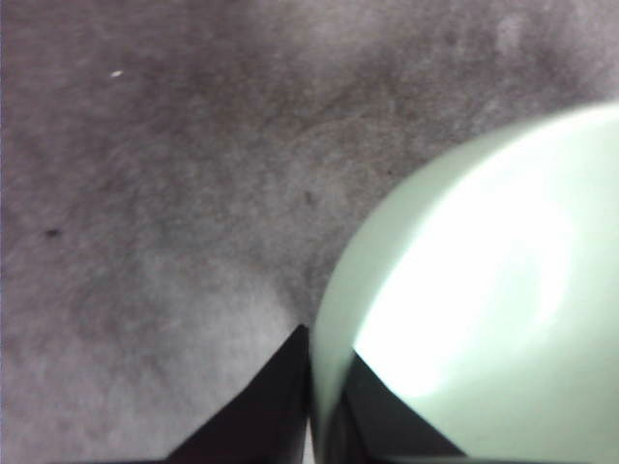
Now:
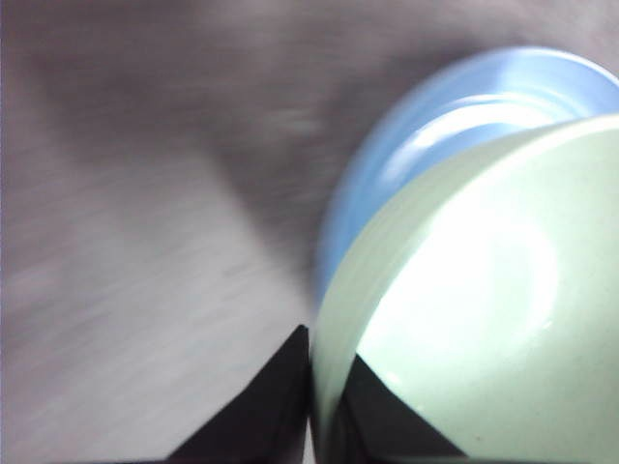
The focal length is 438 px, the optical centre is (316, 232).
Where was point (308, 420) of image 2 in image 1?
on the gripper
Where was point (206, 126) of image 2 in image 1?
out of view
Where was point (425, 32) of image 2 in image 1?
out of view
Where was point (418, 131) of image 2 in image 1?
out of view
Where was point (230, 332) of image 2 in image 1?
out of view
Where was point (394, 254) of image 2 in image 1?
moved
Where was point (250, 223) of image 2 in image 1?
out of view
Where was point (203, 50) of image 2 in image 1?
out of view
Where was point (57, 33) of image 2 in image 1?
out of view
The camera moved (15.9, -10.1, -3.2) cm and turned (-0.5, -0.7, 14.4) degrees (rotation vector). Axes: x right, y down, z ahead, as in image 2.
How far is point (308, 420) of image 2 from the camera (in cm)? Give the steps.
Match in image 1: it moves with the camera, so can't triangulate
Estimated depth ~ 10.6 cm
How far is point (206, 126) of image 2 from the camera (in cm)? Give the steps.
Match in image 1: out of view, so can't triangulate
Estimated depth ~ 18.3 cm
